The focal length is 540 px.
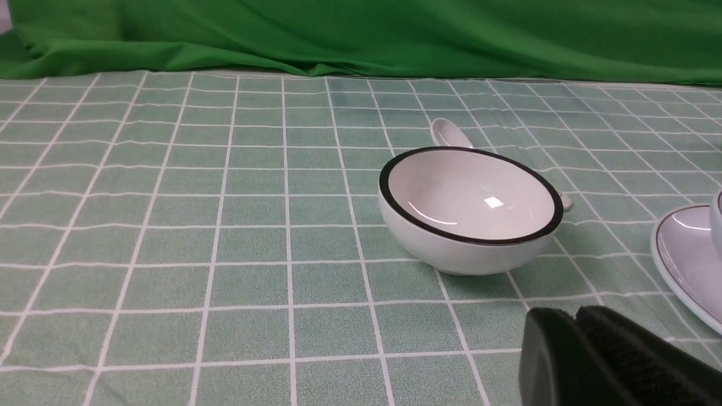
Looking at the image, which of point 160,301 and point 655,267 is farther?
point 655,267

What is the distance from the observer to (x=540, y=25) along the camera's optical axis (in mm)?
641

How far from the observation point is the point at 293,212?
1.294 ft

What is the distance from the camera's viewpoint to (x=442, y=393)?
0.900ft

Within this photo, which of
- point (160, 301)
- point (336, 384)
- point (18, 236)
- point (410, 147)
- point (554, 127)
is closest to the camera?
point (336, 384)

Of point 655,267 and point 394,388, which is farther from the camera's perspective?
point 655,267

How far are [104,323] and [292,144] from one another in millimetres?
235

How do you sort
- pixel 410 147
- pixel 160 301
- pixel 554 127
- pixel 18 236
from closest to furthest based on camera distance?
pixel 160 301 < pixel 18 236 < pixel 410 147 < pixel 554 127

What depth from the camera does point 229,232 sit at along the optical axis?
14.52 inches

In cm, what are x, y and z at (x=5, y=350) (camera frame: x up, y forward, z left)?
(-7.5, 27.2, 18.0)

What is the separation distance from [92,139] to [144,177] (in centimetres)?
8.0

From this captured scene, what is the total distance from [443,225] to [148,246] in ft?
0.635

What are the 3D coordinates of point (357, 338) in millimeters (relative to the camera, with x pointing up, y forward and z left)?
(-76, 300, 2)

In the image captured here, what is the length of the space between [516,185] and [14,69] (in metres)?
0.503

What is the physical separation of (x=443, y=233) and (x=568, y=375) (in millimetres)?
211

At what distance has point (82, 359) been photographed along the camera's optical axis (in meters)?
0.272

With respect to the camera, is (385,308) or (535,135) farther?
(535,135)

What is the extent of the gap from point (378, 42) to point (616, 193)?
1.047 feet

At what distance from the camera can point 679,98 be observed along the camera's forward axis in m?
0.659

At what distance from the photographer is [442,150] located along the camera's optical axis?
38.3 cm

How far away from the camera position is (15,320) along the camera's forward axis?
0.948 ft

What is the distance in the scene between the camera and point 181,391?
0.262m

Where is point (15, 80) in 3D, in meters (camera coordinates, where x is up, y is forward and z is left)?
(0.122, 0.540, 0.343)
